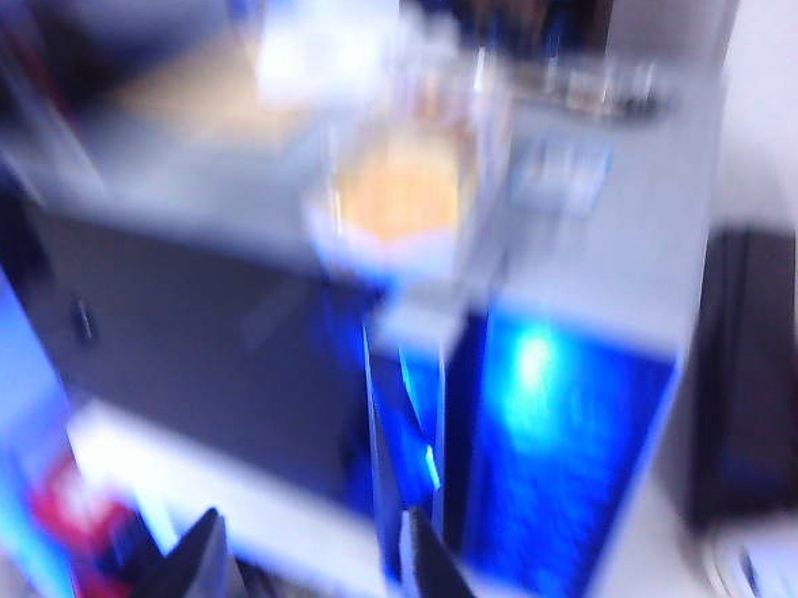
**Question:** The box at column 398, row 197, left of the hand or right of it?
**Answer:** Right

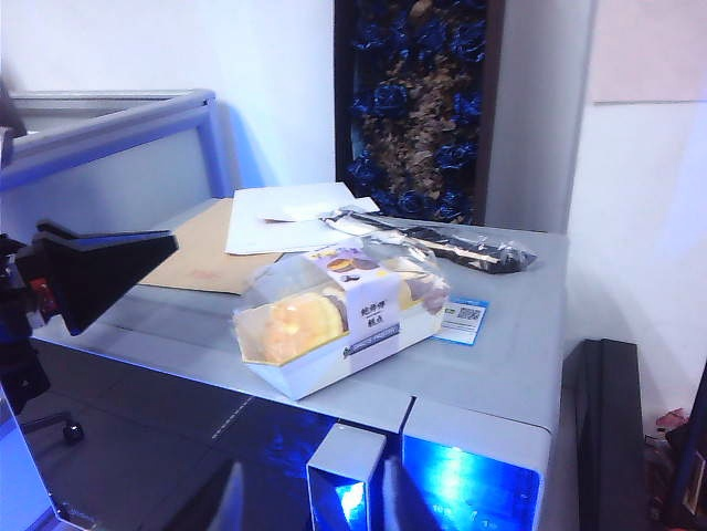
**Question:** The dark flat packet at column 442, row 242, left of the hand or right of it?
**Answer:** Right

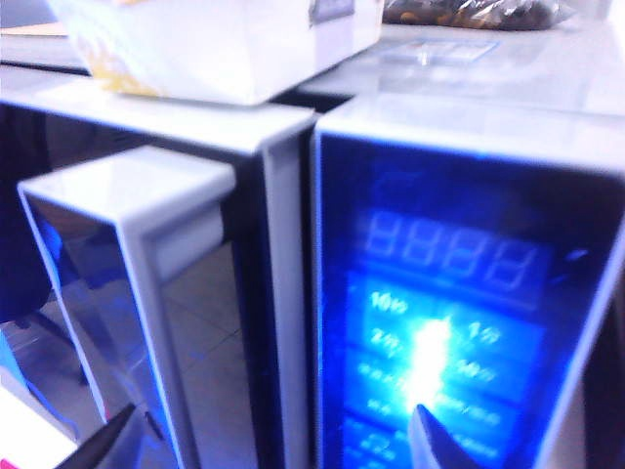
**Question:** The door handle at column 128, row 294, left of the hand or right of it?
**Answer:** Left

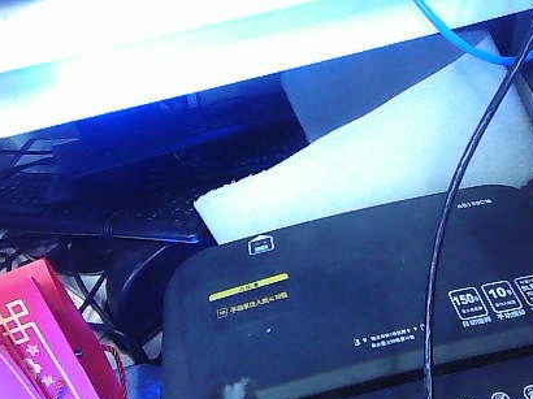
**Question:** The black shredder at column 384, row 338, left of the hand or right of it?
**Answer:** Right

